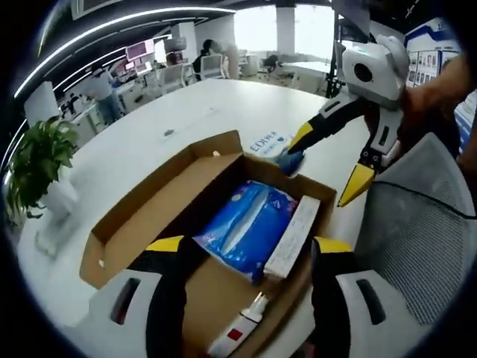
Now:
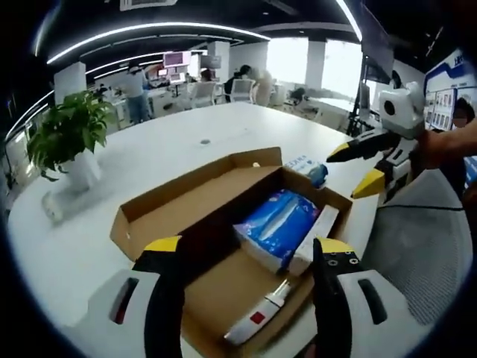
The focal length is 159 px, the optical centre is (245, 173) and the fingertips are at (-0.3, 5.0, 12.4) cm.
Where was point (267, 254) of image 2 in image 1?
[234, 269]
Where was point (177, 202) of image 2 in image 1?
[142, 211]
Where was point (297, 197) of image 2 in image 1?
[266, 189]
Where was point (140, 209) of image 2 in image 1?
[110, 229]
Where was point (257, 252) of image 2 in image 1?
[224, 265]
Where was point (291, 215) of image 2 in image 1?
[258, 217]
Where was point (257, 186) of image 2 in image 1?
[217, 181]
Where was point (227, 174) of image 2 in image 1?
[189, 169]
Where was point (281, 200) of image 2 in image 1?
[245, 197]
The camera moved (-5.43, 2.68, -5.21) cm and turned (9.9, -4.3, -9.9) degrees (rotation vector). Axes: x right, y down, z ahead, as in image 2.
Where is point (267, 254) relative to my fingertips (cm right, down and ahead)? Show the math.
Same point in image 1: (234, 269)
Lens distortion: too large to triangulate
Estimated depth ≈ 19.6 cm
Right of the camera ≈ 3.1 cm
Down from the camera ≈ 11.0 cm
From the fingertips = (right, down, depth) − fingertips = (3.1, 11.0, 19.6) − (-0.3, 5.0, 12.4) = (3.4, 6.0, 7.2) cm
If I closed now, would that point be between the fingertips? no
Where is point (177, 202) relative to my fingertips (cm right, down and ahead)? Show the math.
Same point in image 1: (142, 211)
Lens distortion: too large to triangulate
Estimated depth ≈ 28.4 cm
Right of the camera ≈ -13.2 cm
Down from the camera ≈ 5.6 cm
From the fingertips = (right, down, depth) − fingertips = (-13.2, 5.6, 28.4) − (-0.3, 5.0, 12.4) = (-12.9, 0.6, 16.0) cm
If I closed now, would that point be between the fingertips? no
